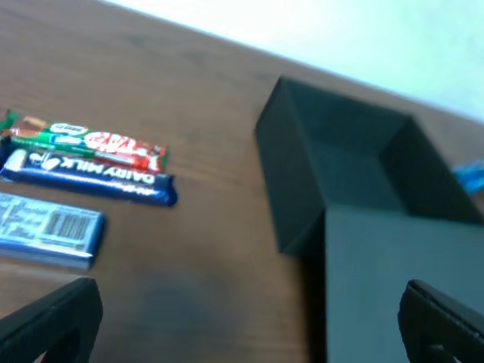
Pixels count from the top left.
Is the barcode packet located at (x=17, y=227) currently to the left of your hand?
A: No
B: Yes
B: Yes
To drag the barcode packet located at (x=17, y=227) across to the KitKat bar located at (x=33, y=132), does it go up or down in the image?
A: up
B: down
A: up
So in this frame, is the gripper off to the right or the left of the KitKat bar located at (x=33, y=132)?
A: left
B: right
B: right
